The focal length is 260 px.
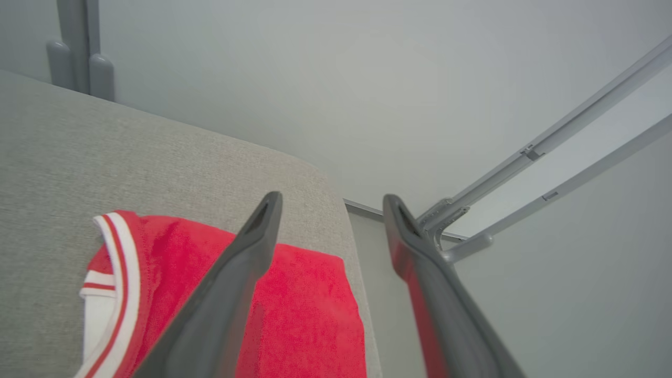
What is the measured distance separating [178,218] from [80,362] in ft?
0.344

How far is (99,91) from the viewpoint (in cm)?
51.3

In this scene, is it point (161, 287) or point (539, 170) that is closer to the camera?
point (161, 287)

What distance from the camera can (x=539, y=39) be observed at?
1.717ft

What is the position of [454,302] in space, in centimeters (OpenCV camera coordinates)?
(3.0, 2.9, 6.3)

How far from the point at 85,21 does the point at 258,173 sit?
0.443 meters

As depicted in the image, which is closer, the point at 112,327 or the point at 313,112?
the point at 112,327

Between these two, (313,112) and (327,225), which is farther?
(313,112)

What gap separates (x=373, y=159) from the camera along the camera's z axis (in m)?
0.751

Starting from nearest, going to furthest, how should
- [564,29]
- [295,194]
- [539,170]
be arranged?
[295,194] < [564,29] < [539,170]

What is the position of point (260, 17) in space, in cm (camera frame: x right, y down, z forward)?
(-13.0, -29.6, 44.4)

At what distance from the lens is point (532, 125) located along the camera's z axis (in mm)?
705

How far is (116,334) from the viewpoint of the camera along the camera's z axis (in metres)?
0.157

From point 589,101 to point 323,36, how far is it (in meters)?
0.709

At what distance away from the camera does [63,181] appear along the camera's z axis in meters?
0.193

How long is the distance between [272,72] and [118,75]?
30.4cm

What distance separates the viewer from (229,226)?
0.814 ft

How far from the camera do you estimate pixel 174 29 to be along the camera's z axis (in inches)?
17.44

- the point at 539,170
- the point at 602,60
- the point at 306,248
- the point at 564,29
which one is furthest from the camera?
the point at 539,170

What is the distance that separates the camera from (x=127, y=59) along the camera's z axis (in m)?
0.472

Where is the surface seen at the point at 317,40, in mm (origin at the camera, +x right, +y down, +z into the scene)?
(-33, -275, 485)

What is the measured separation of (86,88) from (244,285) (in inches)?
27.01

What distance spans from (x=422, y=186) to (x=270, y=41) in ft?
2.087
